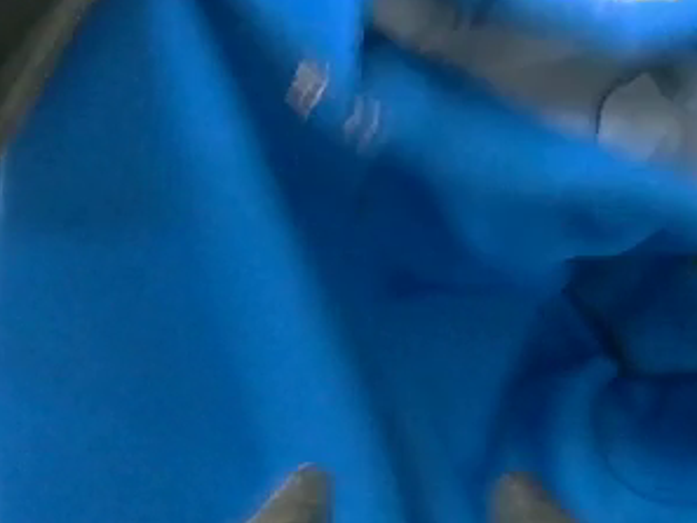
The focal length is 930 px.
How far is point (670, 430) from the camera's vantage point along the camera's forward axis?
0.345 meters

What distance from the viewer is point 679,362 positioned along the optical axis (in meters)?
0.351

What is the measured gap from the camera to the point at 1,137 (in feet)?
0.605

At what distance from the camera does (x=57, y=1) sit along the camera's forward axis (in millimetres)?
183

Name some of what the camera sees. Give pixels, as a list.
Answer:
- jacket [177, 249]

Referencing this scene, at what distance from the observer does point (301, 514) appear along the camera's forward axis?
12.0 cm

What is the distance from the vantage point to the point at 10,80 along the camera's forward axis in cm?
18.3
